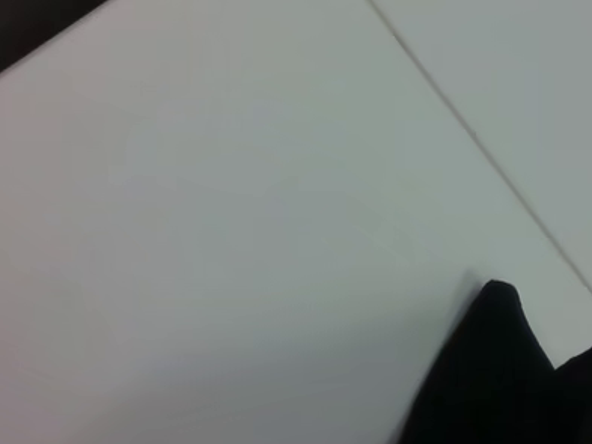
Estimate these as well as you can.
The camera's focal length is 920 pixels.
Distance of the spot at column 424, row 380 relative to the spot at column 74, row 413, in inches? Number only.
5.1
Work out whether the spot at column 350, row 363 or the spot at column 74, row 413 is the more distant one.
spot at column 350, row 363
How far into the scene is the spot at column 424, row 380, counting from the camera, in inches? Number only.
11.5
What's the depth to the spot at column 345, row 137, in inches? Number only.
12.6
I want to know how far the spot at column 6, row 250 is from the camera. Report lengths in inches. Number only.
8.0
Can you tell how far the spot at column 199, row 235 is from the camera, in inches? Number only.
9.8
